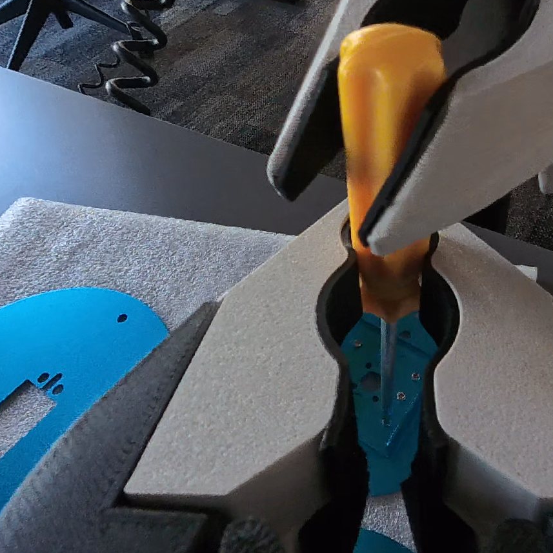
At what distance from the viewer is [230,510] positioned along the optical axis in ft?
0.223

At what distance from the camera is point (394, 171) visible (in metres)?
0.078

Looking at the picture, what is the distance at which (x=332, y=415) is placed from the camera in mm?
75

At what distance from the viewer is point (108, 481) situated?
0.244 ft

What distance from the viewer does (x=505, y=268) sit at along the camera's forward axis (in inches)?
3.76

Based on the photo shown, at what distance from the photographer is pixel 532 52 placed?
0.232 ft

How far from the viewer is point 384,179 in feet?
0.285

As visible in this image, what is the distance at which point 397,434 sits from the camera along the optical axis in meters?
0.182
